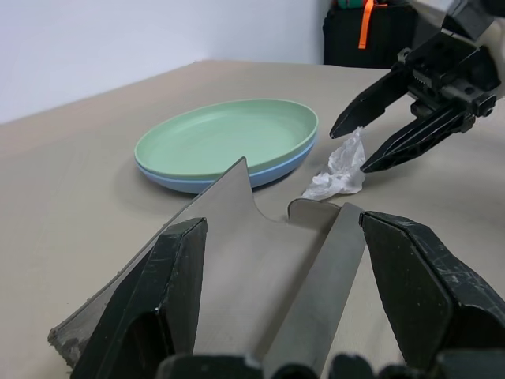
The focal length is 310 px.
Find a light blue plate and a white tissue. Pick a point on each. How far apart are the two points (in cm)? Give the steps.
Light blue plate: at (260, 178), depth ~ 25.5 cm
White tissue: at (342, 177), depth ~ 24.5 cm
Gap in the image plane ~ 6.4 cm
Depth gap = 25.5 - 24.5 = 1.0 cm
Distance = sqrt(gap in the image plane**2 + depth gap**2) = sqrt(6.4**2 + 1.0**2) = 6.5 cm
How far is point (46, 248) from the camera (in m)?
0.228
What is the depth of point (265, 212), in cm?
23.6
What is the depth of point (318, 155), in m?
0.305
